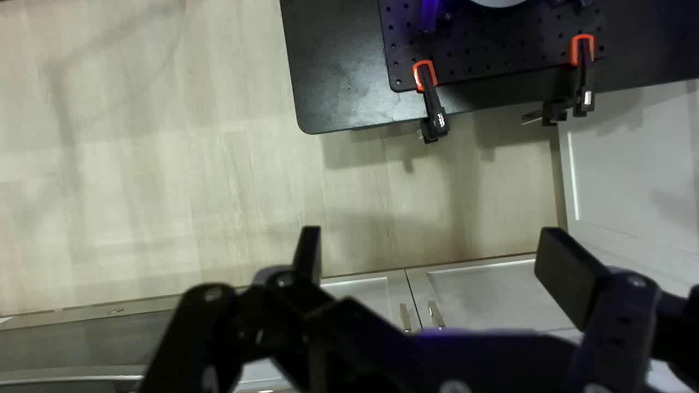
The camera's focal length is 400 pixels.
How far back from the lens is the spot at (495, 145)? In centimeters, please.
128.9 cm
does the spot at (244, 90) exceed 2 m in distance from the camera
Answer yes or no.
no
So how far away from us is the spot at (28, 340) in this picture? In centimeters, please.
107.8 cm
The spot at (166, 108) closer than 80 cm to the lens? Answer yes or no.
no
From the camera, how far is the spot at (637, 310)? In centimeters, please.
9.5 cm
